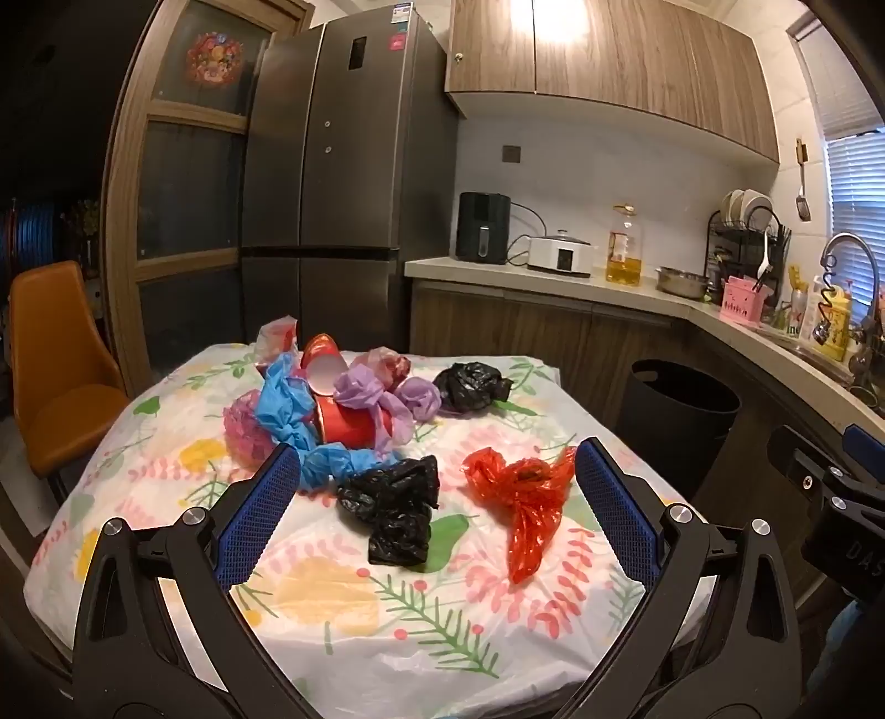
Planning a pinch grasp: is the black plastic bag @ (468, 387) narrower than the 0.2 meters finger gap? True or false?
true
The black plastic bag @ (468, 387) or the red plastic bag @ (532, 488): which one is farther away from the camera?
the black plastic bag
Out of the fridge and the floral cloth, which one is the farther away?
the fridge
